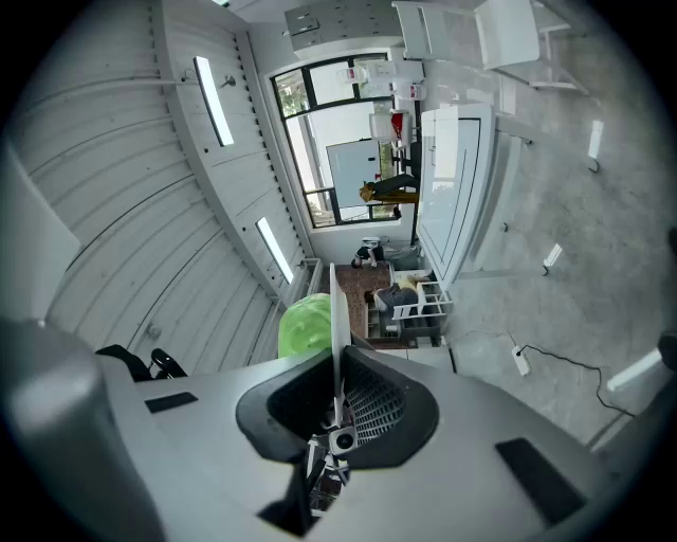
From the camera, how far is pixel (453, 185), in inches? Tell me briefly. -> From where the picture was taken, pixel (453, 185) is about 21.2 inches away.
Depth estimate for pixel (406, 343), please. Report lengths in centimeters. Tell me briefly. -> The distance from the camera to pixel (406, 343) is 275.6 centimeters.
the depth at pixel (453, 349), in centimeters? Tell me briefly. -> Measured from the camera, pixel (453, 349) is 183.6 centimeters away.
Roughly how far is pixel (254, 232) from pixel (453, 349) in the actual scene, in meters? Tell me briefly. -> The distance separating pixel (254, 232) and pixel (453, 349) is roughly 3.466 meters.
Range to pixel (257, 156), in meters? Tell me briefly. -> The distance from the camera to pixel (257, 156) is 2.345 meters.
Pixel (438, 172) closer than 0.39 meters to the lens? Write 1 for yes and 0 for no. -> 0
